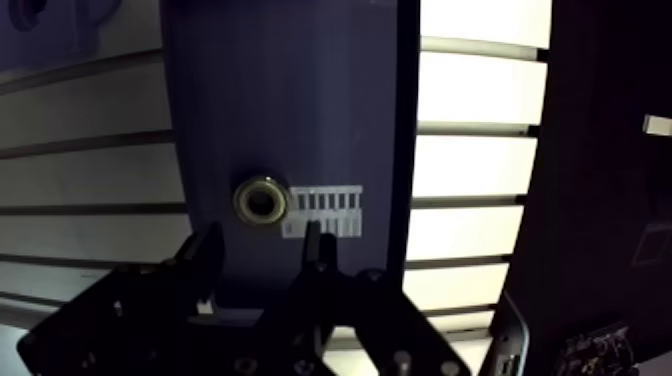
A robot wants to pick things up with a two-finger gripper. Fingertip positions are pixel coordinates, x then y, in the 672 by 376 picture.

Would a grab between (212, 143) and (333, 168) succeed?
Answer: No

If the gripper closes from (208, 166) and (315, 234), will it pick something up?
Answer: Yes

